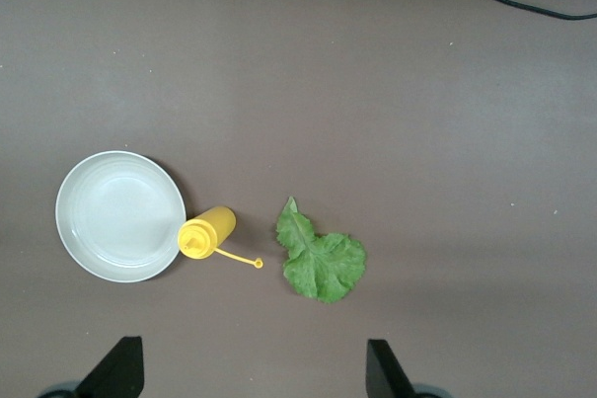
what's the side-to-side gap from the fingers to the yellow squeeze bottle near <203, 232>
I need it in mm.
Left 78 mm
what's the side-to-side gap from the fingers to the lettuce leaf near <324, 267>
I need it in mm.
Right 75 mm
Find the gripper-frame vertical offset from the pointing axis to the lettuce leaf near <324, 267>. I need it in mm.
Down 75 mm
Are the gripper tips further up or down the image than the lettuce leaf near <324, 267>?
Down
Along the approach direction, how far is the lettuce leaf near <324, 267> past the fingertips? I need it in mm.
~403 mm
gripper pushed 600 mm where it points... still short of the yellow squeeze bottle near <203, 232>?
No
